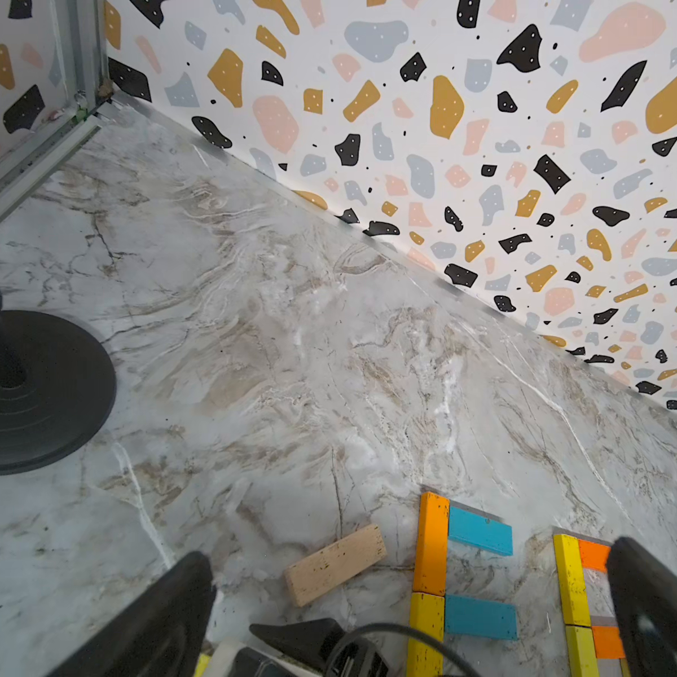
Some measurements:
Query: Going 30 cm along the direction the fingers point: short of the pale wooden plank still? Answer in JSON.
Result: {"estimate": false}
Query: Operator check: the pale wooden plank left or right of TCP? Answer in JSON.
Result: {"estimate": "left"}
